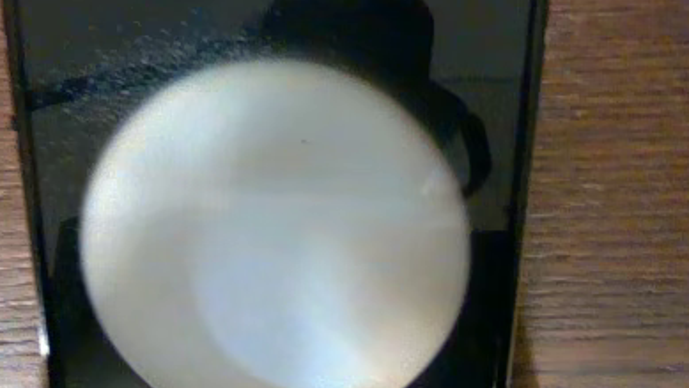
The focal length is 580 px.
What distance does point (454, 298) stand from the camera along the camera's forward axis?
0.091m

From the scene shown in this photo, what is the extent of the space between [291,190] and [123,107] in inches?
1.08

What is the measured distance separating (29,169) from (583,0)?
8.6cm

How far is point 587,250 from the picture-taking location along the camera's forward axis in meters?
0.095

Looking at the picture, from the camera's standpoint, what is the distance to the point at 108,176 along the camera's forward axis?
0.083 m

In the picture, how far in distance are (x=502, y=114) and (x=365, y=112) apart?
20 mm

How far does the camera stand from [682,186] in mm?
94

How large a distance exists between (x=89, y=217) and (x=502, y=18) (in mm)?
67

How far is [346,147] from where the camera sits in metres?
0.085

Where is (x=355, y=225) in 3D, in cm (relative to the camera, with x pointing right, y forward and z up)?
(0.1, 8.7, -0.5)

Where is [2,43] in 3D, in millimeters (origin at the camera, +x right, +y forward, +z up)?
(-51, 83, 23)

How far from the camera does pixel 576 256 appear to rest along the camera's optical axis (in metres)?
0.095

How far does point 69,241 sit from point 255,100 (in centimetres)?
3.6

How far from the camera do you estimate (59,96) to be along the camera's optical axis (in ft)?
0.270

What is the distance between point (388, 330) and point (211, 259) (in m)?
0.030

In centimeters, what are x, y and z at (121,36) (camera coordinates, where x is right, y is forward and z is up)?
(-3.2, 8.1, 2.2)

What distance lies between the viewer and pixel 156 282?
3.40 inches

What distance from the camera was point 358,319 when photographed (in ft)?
0.294
